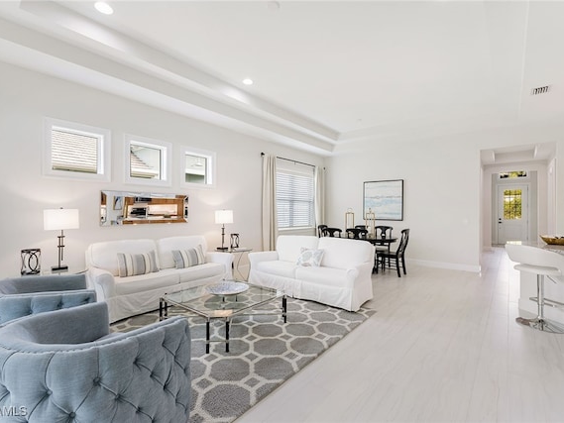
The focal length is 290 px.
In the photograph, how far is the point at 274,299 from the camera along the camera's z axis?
329 centimetres

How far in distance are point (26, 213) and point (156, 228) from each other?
167 cm

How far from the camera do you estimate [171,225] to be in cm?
494

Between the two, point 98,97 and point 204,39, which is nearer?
point 204,39

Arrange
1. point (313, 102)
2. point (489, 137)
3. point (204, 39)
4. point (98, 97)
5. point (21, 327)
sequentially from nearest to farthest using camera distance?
point (21, 327), point (204, 39), point (98, 97), point (313, 102), point (489, 137)

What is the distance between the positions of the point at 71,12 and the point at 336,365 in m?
4.29

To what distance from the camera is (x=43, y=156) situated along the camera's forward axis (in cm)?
354

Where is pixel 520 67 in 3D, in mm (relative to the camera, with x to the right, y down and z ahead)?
(2936, -1767, 3636)

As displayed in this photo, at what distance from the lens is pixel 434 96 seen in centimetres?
505

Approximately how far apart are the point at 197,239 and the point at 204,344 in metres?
2.31

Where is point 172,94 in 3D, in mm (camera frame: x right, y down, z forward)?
(-1605, -1719, 4230)

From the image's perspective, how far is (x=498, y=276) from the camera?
19.4 ft

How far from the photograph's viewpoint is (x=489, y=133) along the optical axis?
6.32 metres

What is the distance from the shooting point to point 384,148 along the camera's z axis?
25.3ft

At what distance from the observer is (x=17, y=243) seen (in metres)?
3.35

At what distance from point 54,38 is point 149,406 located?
379 cm

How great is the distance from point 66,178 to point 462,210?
24.4 feet

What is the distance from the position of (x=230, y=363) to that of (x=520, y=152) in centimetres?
855

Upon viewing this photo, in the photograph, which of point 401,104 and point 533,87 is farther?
point 401,104

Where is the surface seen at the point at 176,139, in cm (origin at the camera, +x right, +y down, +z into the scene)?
(-182, -125, 498)

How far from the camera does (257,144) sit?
21.4 feet

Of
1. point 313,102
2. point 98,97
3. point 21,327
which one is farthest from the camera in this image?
point 313,102

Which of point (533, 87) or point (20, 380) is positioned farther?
point (533, 87)
